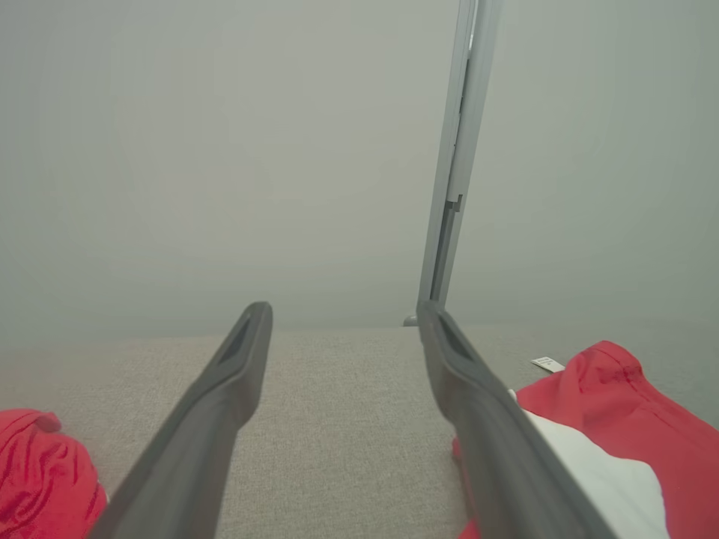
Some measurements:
Query: How far away from the viewer does point (678, 494) sit in cm?
Result: 23.6 centimetres.
Query: Where along the depth axis is point (234, 243), counting from the camera in cm?
Result: 66.1 centimetres.
Query: Let me know whether point (521, 159) is farther from the camera than 150 centimetres. True or false?
Result: False.
Query: Can you tell me whether point (347, 479) or point (635, 288) is closer to the camera?
Result: Point (347, 479).
